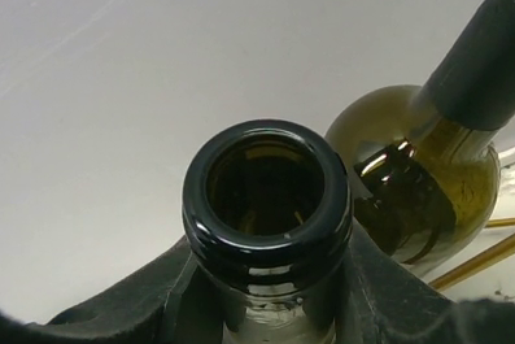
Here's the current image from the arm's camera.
the wine bottle at (414, 148) forward offset from the fingertips along the gripper's pointing direction (cm) = 4
sideways alignment to the wine bottle at (414, 148) (cm; positive means right) = 4
